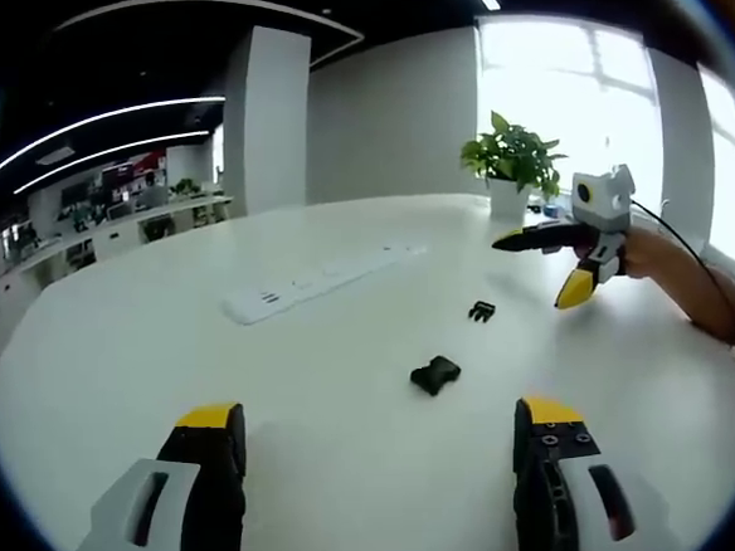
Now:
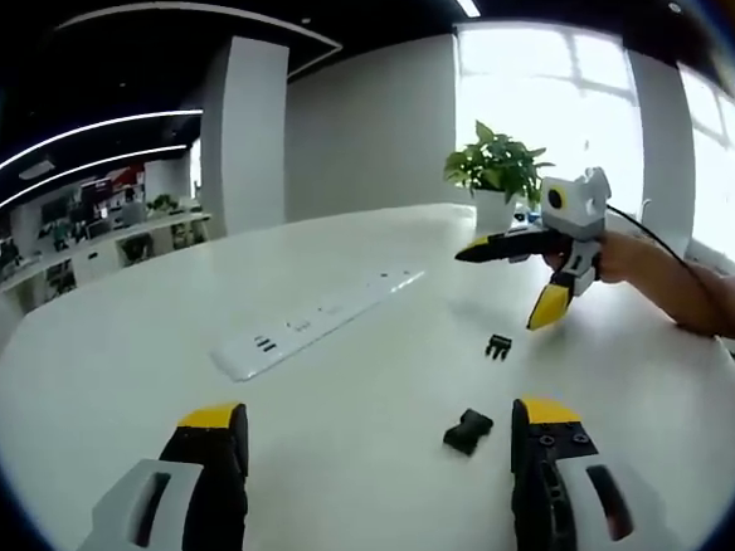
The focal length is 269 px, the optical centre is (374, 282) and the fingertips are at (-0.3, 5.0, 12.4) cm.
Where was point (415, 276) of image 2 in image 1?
[418, 251]
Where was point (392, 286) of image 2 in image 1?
[393, 257]
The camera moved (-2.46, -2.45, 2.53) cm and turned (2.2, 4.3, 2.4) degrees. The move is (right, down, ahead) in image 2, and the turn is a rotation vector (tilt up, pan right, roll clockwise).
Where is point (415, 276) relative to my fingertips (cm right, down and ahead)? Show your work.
Match in image 1: (418, 251)
Lens distortion: small
With the camera's turn undone = (418, 251) rotated by (-2.2, -4.3, -2.4) degrees = (396, 260)
Shift in x = 396 - 415 = -19 px
Pixels from centre = 396 - 374 = 22 px
Depth = (focal length * move right - pixels from centre * move ahead) / shift = (269 * (-2.46) - 22 * 2.53) / (-19) = (-661.74 - 55.66) / (-19) = -717.4 / (-19) = 37.8 cm
Right of the camera = (x - centre x) * depth / focal length = (415 - 374) * 37.8 / 269 = 5.8 cm
Down from the camera = (y - centre y) * depth / focal length = (276 - 282) * 37.8 / 269 = -0.8 cm
From the fingertips = (right, down, depth) - fingertips = (5.8, -0.8, 37.8) - (-0.3, 5.0, 12.4) = (6.1, -5.8, 25.4) cm
Between the fingers? no
